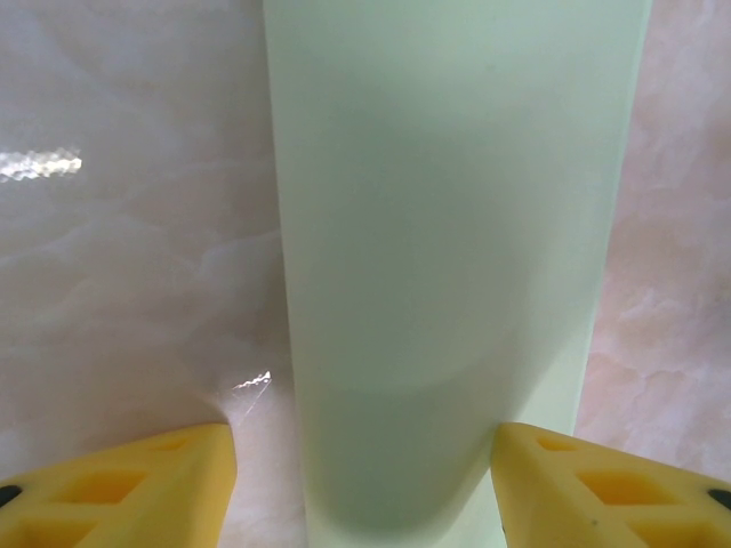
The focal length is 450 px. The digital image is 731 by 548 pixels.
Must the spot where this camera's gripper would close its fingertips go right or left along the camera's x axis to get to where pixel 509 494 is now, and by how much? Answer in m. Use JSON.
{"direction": "right", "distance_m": 0.027}

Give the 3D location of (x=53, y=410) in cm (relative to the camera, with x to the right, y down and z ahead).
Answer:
(-5.2, 2.3, 7.6)

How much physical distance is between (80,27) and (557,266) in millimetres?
102

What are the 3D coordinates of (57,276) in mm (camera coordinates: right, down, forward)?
(-47, 0, 69)

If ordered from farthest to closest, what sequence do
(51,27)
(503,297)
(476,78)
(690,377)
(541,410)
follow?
(690,377) > (541,410) > (503,297) > (476,78) > (51,27)

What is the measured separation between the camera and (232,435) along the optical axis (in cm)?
9.2

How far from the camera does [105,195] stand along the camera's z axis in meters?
0.068

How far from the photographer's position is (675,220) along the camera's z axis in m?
0.118

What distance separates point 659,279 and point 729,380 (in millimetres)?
68

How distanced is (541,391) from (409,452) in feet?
0.140

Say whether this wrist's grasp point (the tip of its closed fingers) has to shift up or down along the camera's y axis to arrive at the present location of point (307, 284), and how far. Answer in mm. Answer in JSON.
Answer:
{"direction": "up", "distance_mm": 33}

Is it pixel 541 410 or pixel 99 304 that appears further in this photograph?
pixel 541 410

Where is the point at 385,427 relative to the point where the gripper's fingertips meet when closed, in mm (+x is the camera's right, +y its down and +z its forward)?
(5, -1, 7)

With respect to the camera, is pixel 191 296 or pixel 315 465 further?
pixel 315 465

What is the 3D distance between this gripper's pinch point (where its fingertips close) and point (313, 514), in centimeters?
2.7

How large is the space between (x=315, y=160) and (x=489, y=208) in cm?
3.8

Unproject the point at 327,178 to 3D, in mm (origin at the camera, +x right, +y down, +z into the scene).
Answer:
(-5, -17, 78)

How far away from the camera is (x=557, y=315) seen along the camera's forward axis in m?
0.114

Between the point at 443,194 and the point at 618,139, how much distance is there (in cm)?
4.7

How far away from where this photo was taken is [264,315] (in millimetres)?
84

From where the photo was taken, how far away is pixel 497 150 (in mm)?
88

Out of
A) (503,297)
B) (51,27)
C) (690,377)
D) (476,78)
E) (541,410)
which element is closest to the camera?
(51,27)

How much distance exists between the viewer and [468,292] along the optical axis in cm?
9.7

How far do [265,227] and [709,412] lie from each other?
17.4 cm

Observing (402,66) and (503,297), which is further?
(503,297)

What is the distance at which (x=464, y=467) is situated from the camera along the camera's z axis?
116 millimetres

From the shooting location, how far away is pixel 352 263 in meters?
0.085
